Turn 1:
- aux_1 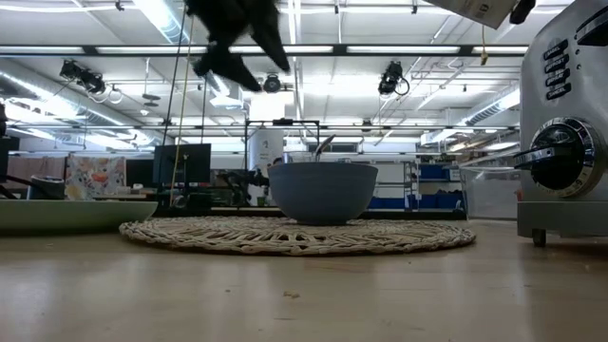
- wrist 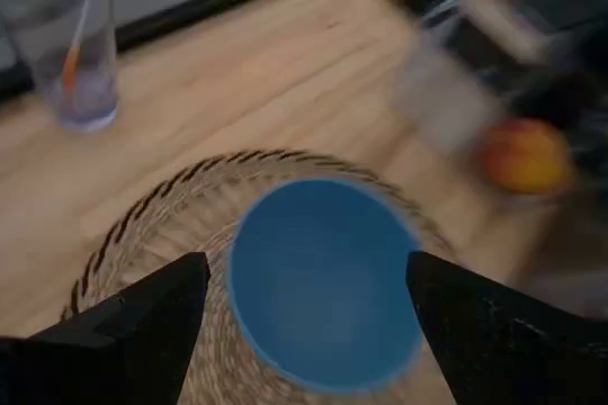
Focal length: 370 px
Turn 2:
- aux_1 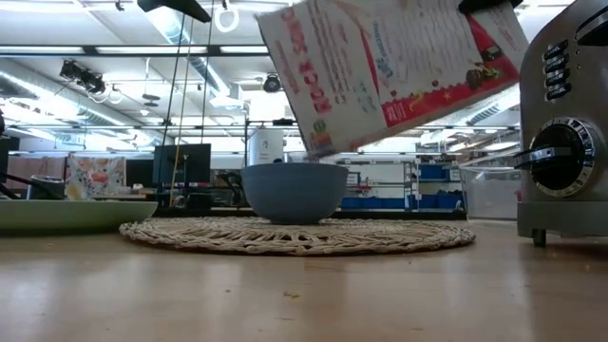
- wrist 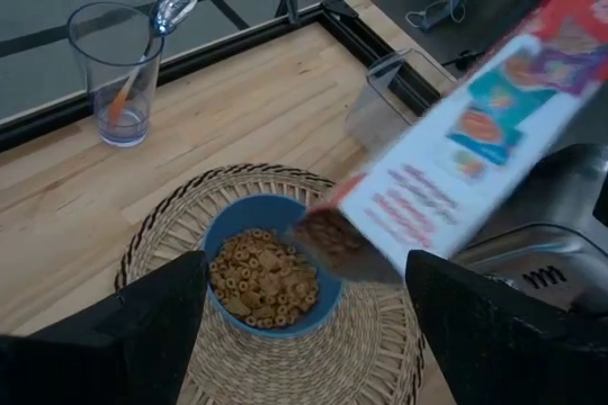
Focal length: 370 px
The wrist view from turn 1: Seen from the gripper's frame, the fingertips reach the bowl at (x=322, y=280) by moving 2 cm right, 10 cm down and 16 cm forward.
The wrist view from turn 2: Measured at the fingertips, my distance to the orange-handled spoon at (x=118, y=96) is 34 cm.
